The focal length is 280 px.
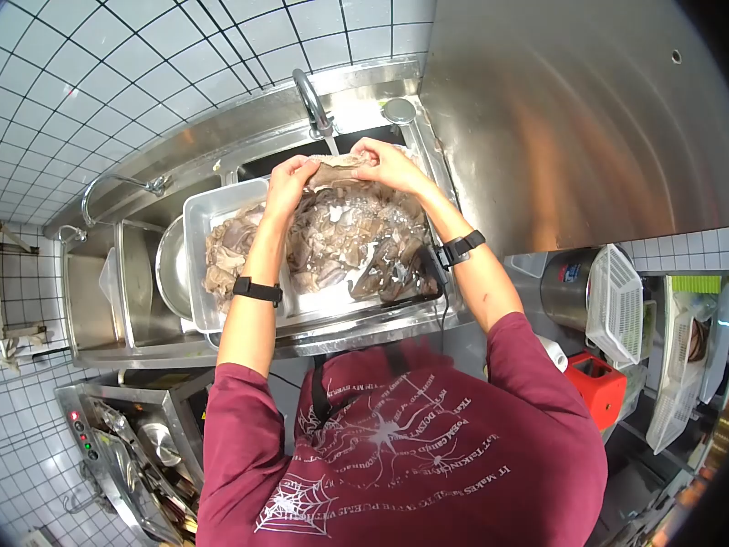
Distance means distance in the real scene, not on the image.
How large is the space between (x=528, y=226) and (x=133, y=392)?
49.28 inches

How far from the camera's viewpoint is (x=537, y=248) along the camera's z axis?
0.393 metres

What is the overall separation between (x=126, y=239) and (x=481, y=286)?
3.338 feet

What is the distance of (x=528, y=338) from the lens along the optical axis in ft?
1.034

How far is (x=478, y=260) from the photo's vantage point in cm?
38.9

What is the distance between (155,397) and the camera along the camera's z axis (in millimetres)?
677

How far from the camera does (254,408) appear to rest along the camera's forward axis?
0.297m

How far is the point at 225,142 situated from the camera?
64.1cm

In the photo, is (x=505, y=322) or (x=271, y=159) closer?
(x=505, y=322)

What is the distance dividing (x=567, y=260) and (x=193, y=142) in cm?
159.5

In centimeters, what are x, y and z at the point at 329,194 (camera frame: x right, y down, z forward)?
(-7.9, -18.2, 62.4)

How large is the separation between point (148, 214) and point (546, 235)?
3.850 ft

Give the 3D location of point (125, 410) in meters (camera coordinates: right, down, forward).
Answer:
(-1.010, 0.610, 0.768)

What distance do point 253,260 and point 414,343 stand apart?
368 millimetres

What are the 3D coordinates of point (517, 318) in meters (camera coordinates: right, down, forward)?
(0.217, 0.064, 0.352)

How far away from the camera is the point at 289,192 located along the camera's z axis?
38.8 cm

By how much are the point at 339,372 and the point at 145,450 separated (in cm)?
86.2

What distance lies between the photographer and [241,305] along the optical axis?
350mm

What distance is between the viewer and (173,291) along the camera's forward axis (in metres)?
0.827
